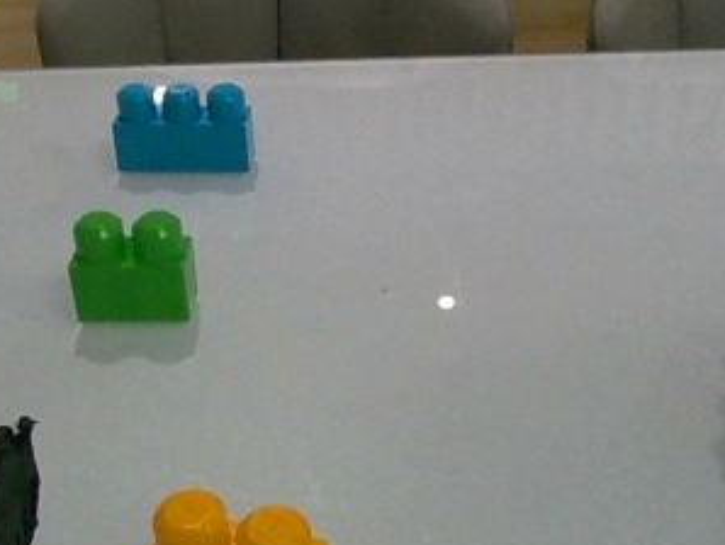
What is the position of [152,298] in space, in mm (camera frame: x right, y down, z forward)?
(-117, 14, 539)

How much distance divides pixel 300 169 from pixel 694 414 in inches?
13.26

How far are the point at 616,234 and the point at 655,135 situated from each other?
0.16 metres

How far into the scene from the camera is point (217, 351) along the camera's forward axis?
53.1 centimetres

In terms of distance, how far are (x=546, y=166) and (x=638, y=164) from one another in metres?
0.07

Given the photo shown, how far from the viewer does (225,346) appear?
535 millimetres

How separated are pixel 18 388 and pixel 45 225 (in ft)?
0.55

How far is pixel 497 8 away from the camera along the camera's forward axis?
0.95m

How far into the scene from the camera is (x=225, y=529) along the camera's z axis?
0.36m

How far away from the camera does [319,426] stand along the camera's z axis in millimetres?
483

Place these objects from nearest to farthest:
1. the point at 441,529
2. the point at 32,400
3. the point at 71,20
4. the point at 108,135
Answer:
the point at 441,529 < the point at 32,400 < the point at 108,135 < the point at 71,20

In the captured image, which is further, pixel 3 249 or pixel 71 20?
pixel 71 20

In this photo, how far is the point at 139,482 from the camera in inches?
17.74

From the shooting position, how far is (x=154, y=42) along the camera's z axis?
3.388 feet

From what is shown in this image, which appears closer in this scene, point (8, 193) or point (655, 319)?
point (655, 319)

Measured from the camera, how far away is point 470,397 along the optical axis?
0.50 m

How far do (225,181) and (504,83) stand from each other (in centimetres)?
28.6

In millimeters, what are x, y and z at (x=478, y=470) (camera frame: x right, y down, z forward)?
(53, 91, 459)

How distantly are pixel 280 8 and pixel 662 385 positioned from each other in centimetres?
68.4

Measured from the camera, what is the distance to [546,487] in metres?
0.45

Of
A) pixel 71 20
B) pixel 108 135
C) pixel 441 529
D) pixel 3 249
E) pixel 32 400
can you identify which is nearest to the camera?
pixel 441 529

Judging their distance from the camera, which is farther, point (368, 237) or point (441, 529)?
point (368, 237)

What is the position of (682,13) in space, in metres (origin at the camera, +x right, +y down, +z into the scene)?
(0.344, -0.279, 1.044)
